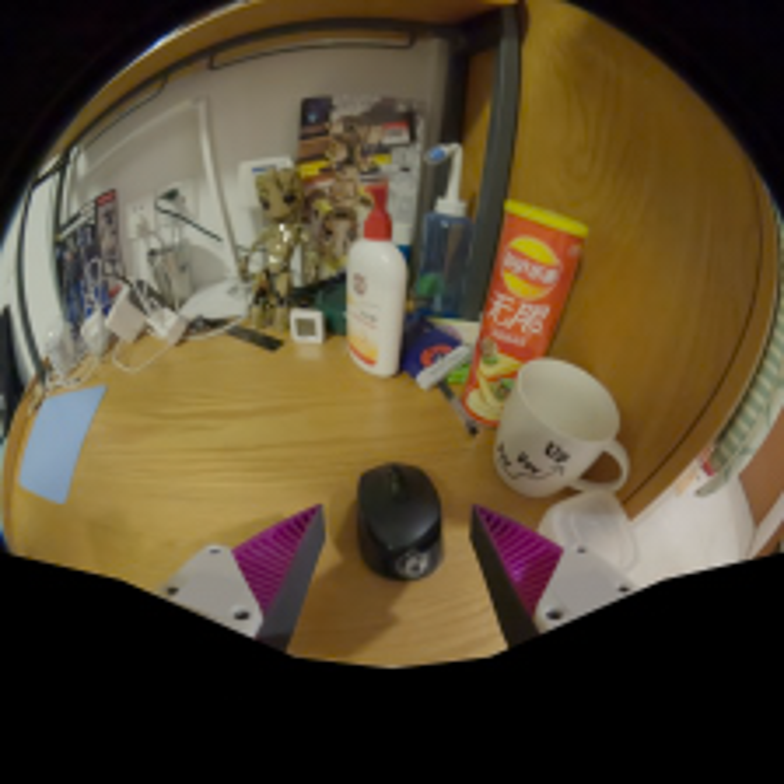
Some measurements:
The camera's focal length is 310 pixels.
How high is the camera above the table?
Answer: ~227mm
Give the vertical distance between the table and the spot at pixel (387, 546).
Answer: ~33mm
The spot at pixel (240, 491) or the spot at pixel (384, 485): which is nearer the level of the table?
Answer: The spot at pixel (240, 491)
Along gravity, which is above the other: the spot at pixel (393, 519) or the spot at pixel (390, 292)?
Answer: The spot at pixel (390, 292)
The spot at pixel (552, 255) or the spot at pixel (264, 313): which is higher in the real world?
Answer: The spot at pixel (552, 255)
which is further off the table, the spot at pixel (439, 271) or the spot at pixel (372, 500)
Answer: The spot at pixel (439, 271)
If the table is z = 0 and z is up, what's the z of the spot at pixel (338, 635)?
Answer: ~0mm
